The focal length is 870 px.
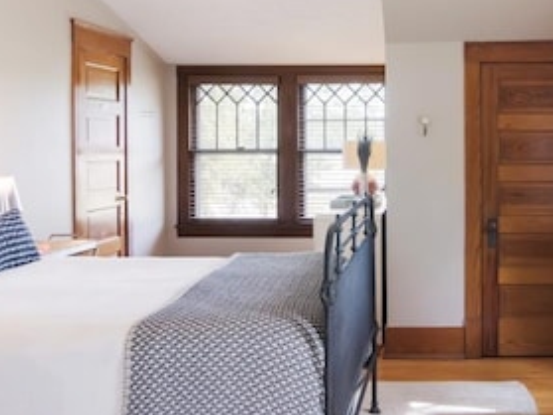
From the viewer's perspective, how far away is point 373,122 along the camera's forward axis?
7.62m

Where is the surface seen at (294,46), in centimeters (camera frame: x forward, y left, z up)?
(702, -14, 132)

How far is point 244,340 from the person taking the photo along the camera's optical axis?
2.50 m

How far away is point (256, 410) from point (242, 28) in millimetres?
4572

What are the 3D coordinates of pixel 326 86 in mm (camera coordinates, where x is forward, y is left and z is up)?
(7593, -434, 1069)

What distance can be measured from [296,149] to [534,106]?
2670 millimetres

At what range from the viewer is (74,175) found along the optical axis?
5572 millimetres

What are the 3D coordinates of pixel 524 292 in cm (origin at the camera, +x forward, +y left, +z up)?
(540, -151, -51)

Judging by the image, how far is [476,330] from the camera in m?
5.42

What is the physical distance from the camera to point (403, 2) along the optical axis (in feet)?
16.2

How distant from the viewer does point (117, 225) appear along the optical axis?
6353mm

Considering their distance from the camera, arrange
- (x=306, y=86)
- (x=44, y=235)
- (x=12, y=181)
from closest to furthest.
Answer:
(x=12, y=181) → (x=44, y=235) → (x=306, y=86)

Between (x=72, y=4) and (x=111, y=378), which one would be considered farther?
(x=72, y=4)

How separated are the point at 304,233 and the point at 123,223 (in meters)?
1.79

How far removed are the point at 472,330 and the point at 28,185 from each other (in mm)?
2817

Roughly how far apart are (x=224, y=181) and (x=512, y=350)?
3.14m

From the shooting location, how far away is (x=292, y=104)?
24.8 ft

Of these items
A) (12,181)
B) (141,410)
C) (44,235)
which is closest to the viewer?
(141,410)

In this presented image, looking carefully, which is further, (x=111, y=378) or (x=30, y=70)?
(x=30, y=70)

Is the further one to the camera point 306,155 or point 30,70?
point 306,155

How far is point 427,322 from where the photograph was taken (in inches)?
214

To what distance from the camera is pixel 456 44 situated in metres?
5.26

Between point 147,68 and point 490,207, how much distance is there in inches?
123
